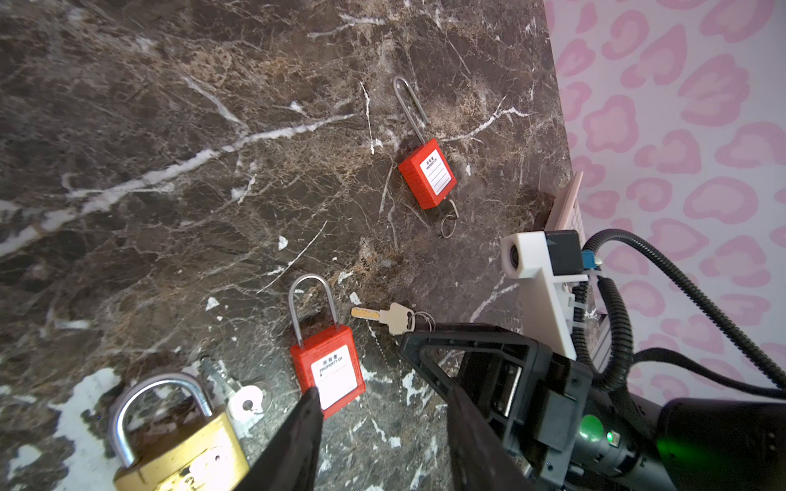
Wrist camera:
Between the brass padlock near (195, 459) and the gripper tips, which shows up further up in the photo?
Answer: The gripper tips.
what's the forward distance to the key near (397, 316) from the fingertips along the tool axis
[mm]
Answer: 117 mm.
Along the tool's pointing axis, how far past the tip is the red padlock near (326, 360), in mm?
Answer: 67 mm.
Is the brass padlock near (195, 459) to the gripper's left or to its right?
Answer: Left.
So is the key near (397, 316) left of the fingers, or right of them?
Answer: Right.
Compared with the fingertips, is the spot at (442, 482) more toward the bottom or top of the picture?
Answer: Bottom.
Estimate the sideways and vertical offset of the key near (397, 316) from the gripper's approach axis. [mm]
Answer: Right 15 mm and down 63 mm.
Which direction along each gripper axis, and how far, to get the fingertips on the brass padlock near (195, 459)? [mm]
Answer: Left 94 mm, down 66 mm and forward 19 mm.
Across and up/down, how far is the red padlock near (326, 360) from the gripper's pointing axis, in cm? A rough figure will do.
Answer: Left 3 cm and down 5 cm.
